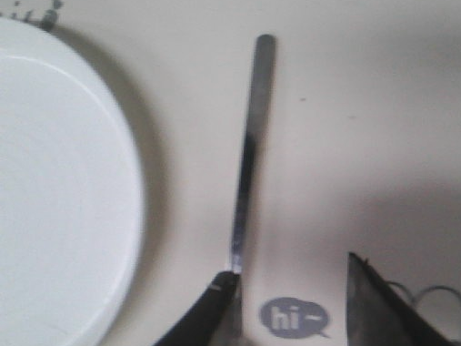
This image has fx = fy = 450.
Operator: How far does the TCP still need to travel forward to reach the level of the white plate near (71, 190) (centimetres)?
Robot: 9.9 centimetres.
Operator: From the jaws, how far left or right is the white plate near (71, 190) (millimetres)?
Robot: 106 millimetres to the left.
